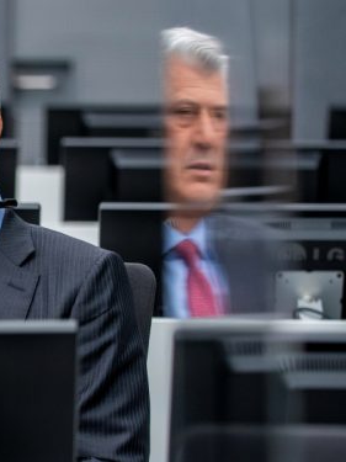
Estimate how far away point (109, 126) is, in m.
9.51
